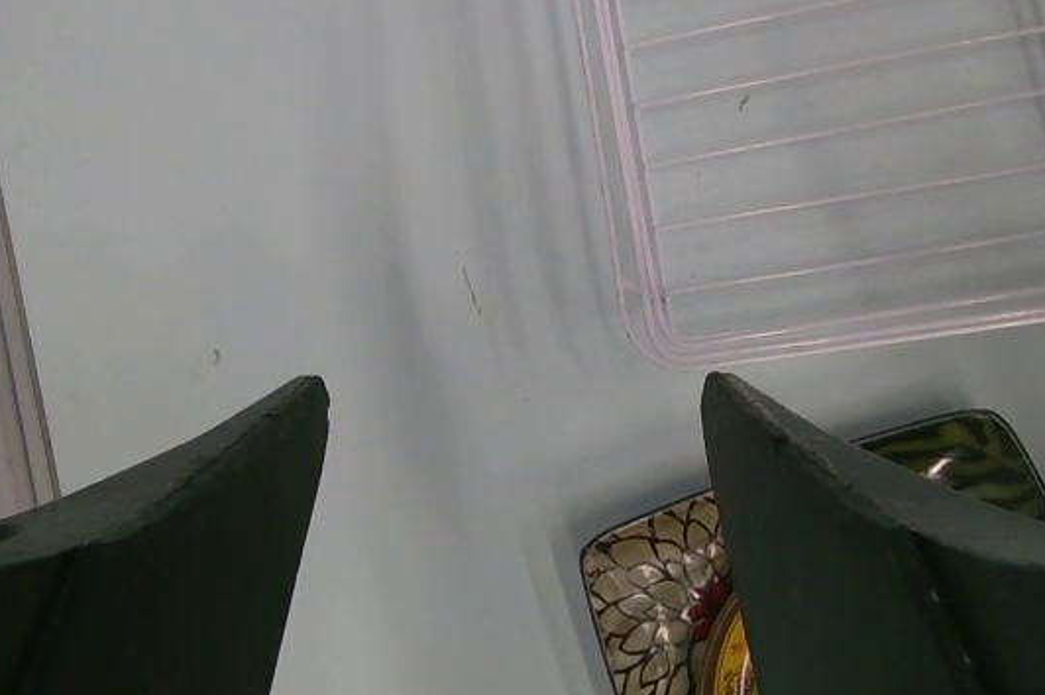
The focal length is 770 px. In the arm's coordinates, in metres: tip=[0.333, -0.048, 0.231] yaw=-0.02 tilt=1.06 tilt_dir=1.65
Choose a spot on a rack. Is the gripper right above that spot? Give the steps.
Rack: at (861, 38)
Where the gripper would land: (599, 391)
Error right in the image ≈ 0.126 m
Error up in the image ≈ 0.161 m
Image right, in the arm's axes = (cos(yaw), sin(yaw)) = (cos(-0.02), sin(-0.02)) = (1.000, -0.020)
Image up, in the arm's axes = (-sin(yaw), cos(yaw)) = (0.020, 1.000)
Move = error right × image right + error up × image up = 0.126 × (1.000, -0.020) + 0.161 × (0.020, 1.000) = (0.129, 0.158) m
Goal = tip + move = (0.333, -0.048) + (0.129, 0.158) = (0.462, 0.110) m
Length of the move = √(0.129² + 0.158²) = 0.204 m
Lined up (within 0.02 m)? 0.204 ≥ 0.02, so no
